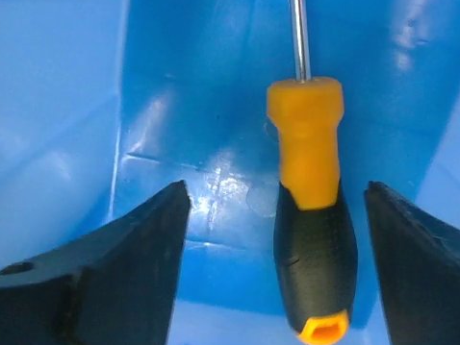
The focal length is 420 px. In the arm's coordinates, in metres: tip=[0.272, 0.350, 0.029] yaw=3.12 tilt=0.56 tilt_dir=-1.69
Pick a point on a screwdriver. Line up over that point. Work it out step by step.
Screwdriver: at (313, 240)
Spot straight below the gripper: (276, 184)
Error right in the image ~ 0.013 m
Error up in the image ~ -0.019 m
Image right, in the arm's axes = (cos(yaw), sin(yaw)) = (cos(3.12), sin(3.12)) = (-1.000, 0.022)
Image up, in the arm's axes = (-sin(yaw), cos(yaw)) = (-0.022, -1.000)
Move = error right * image right + error up * image up = 0.013 * (-1.000, 0.022) + (-0.019) * (-0.022, -1.000) = (-0.013, 0.019) m
New position = tip + move = (0.272, 0.350) + (-0.013, 0.019) = (0.259, 0.369) m
Length of the move = sqrt((-0.013)**2 + 0.019**2) = 0.023 m
Lined up before moving (within 0.02 m)? 0.023 >= 0.02, so no
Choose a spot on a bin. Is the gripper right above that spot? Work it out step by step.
Bin: at (104, 10)
Spot straight below the gripper: (276, 184)
Error right in the image ~ -0.058 m
Error up in the image ~ 0.062 m
Image right, in the arm's axes = (cos(yaw), sin(yaw)) = (cos(3.12), sin(3.12)) = (-1.000, 0.022)
Image up, in the arm's axes = (-sin(yaw), cos(yaw)) = (-0.022, -1.000)
Move = error right * image right + error up * image up = -0.058 * (-1.000, 0.022) + 0.062 * (-0.022, -1.000) = (0.057, -0.063) m
New position = tip + move = (0.272, 0.350) + (0.057, -0.063) = (0.329, 0.287) m
Length of the move = sqrt(0.057**2 + (-0.063)**2) = 0.085 m
Lined up (within 0.02 m)? 0.085 >= 0.02, so no
